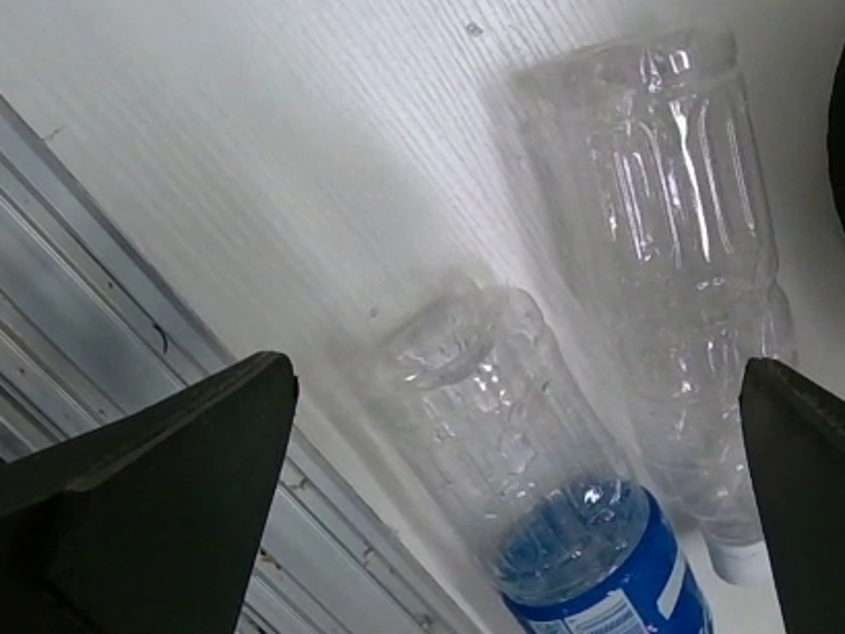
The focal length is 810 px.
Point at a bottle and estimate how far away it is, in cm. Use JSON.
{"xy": [501, 434], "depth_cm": 31.0}
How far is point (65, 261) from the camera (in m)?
0.254
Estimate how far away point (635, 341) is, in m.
0.284
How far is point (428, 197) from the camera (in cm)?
28.4
